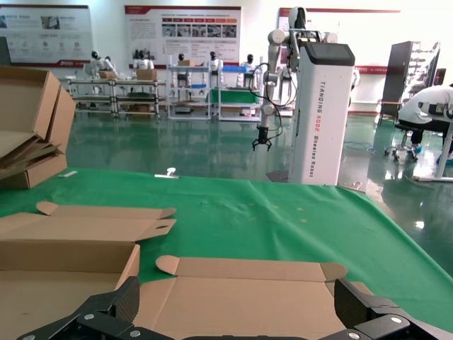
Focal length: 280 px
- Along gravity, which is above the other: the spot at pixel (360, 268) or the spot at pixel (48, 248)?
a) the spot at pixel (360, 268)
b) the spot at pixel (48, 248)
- b
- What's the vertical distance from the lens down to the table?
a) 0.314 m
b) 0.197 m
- a
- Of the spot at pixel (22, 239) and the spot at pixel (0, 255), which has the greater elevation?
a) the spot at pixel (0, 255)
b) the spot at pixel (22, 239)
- b
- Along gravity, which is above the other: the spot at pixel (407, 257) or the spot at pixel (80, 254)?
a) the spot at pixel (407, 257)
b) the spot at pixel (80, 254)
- b
